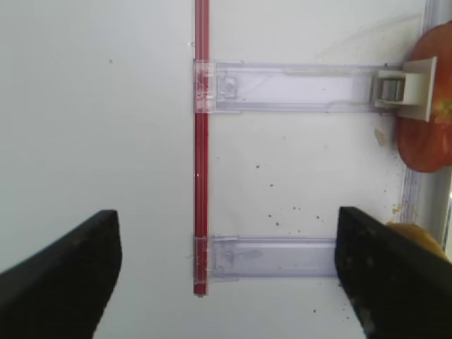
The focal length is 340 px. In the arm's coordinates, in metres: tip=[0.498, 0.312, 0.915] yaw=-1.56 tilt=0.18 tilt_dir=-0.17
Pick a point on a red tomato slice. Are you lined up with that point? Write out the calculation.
Red tomato slice: pixel (427, 133)
Where the gripper would land: (219, 150)
Error right in the image ≈ 0.129 m
Error up in the image ≈ 0.019 m
Image right, in the arm's axes = (cos(yaw), sin(yaw)) = (cos(-1.56), sin(-1.56)) = (0.011, -1.000)
Image up, in the arm's axes = (-sin(yaw), cos(yaw)) = (1.000, 0.011)
Move = error right × image right + error up × image up = 0.129 × (0.011, -1.000) + 0.019 × (1.000, 0.011) = (0.020, -0.129) m
Target = tip + move = (0.498, 0.312) + (0.020, -0.129) = (0.518, 0.183) m
Distance to move = √(0.020² + (-0.129)²) = 0.131 m
Lined up (within 0.02 m)? 0.131 ≥ 0.02, so no
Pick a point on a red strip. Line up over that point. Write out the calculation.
Red strip: pixel (202, 141)
Where the gripper would land: (219, 150)
Error right in the image ≈ -0.014 m
Error up in the image ≈ 0.007 m
Image right, in the arm's axes = (cos(yaw), sin(yaw)) = (cos(-1.56), sin(-1.56)) = (0.011, -1.000)
Image up, in the arm's axes = (-sin(yaw), cos(yaw)) = (1.000, 0.011)
Move = error right × image right + error up × image up = -0.014 × (0.011, -1.000) + 0.007 × (1.000, 0.011) = (0.007, 0.014) m
Target = tip + move = (0.498, 0.312) + (0.007, 0.014) = (0.505, 0.326) m
Distance to move = √(0.007² + 0.014²) = 0.016 m
Lined up before the move (within 0.02 m)? 0.016 < 0.02, so yes
